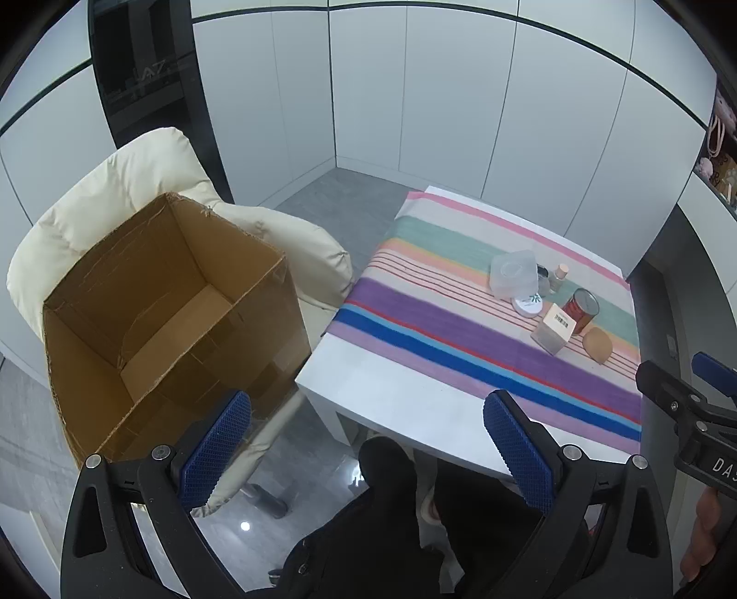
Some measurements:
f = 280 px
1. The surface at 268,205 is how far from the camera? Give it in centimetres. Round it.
129
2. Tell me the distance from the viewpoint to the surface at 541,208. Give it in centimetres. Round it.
109
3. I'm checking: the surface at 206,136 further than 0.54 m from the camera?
yes
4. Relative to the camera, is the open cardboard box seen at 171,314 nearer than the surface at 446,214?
yes
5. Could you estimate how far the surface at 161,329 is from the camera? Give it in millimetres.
426
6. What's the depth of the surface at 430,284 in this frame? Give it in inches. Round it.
17
